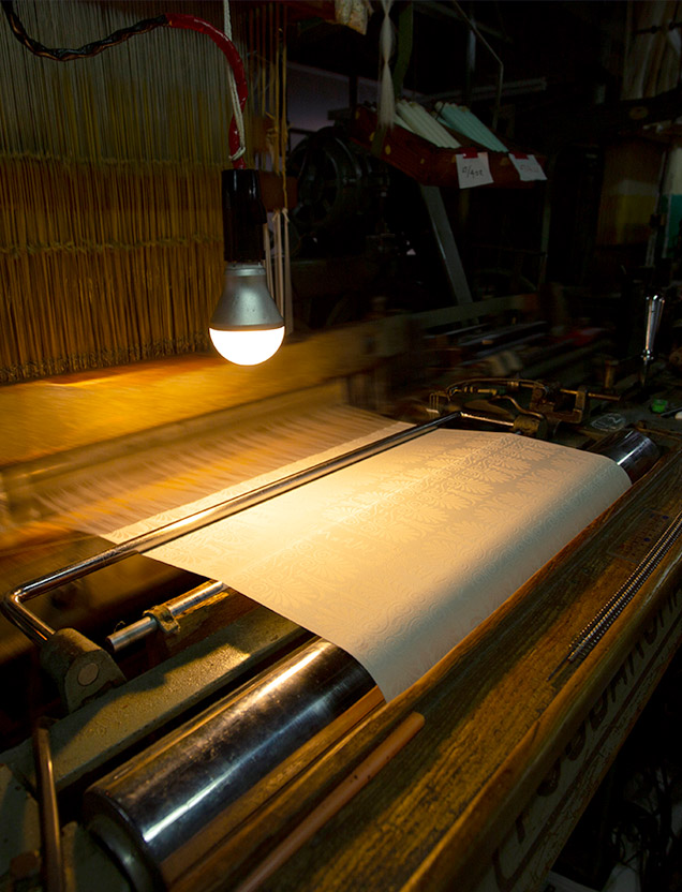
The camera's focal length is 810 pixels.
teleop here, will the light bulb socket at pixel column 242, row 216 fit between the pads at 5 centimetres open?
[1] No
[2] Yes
[2]
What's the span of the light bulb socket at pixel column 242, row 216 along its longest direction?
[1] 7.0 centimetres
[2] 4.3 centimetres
[1]
